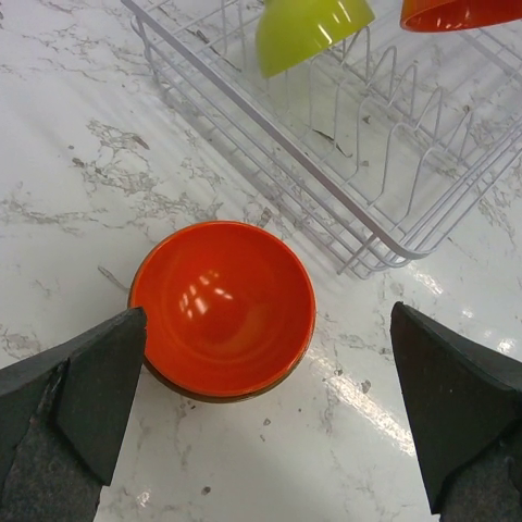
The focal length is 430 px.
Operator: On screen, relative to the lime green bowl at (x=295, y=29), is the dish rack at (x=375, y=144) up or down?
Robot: down
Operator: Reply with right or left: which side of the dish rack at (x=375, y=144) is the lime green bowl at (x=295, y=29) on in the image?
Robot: left
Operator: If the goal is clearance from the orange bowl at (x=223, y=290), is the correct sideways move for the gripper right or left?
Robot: right
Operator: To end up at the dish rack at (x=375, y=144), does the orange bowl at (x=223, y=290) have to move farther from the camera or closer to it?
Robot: farther
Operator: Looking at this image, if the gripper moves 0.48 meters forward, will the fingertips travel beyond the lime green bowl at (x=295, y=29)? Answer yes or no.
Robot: Yes.
